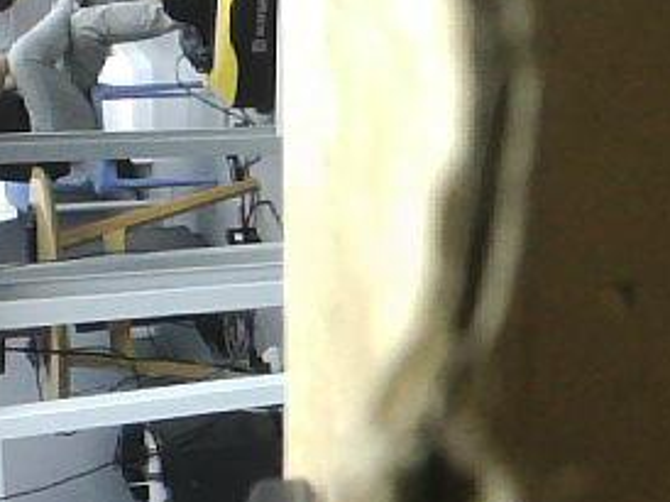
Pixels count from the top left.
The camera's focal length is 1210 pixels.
Looking through the camera, pixel 45,246 is about 327 centimetres away.
The extra depth of pixel 182,86 over pixel 62,366 is 48 centimetres.
From where the picture was taken, pixel 89,241 is about 341 centimetres away.
From where the picture was taken, pixel 270,13 is about 312 centimetres away.
